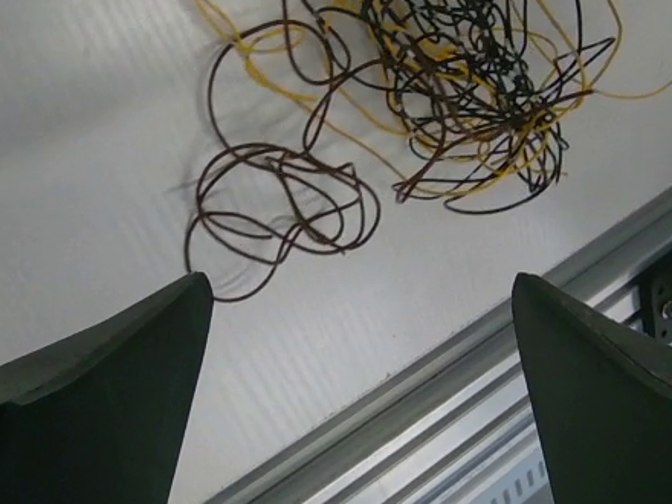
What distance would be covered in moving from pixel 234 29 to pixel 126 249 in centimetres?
9.8

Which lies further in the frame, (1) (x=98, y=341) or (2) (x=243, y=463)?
(2) (x=243, y=463)

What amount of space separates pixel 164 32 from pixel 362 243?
0.132 meters

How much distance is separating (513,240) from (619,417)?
0.864 ft

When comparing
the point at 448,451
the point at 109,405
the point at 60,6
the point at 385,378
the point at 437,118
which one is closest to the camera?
the point at 109,405

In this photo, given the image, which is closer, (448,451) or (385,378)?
(385,378)

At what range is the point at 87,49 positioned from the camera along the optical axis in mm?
211

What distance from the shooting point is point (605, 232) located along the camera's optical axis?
1.250ft

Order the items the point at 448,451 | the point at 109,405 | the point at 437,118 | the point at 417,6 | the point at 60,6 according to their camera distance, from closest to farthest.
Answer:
1. the point at 109,405
2. the point at 60,6
3. the point at 417,6
4. the point at 437,118
5. the point at 448,451

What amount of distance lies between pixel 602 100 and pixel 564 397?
27.7 centimetres

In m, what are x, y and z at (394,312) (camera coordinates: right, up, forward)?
(0.029, -0.032, 0.319)

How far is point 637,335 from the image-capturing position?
3.89 inches

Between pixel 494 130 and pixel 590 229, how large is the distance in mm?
134

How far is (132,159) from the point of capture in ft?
0.759

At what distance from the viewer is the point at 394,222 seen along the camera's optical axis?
0.298 meters

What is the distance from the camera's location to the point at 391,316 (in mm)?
319

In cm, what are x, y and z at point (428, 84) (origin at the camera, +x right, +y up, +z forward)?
(4.0, 7.7, 27.0)

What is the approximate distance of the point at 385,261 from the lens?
304mm

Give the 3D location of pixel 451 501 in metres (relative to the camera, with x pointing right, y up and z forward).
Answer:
(0.074, -0.164, 0.396)

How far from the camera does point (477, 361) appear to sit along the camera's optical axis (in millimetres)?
362

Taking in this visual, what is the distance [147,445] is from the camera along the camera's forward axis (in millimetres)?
111

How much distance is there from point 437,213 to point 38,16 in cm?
19.6

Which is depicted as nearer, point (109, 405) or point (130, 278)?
point (109, 405)
